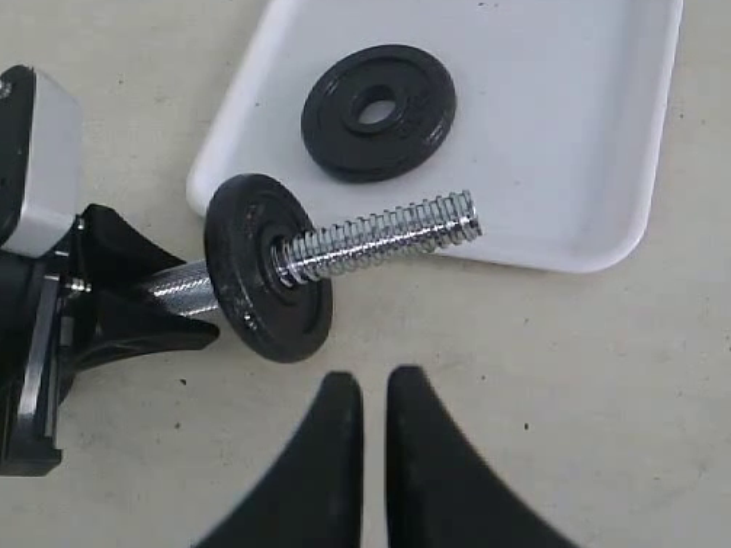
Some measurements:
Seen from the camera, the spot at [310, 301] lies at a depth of 33.9 cm.
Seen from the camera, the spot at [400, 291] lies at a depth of 36.5 cm.
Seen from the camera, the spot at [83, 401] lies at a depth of 40.0 cm.
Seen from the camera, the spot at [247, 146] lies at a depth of 44.1 cm.
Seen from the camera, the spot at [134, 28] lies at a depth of 53.3 cm.
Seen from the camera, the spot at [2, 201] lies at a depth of 25.9 cm.
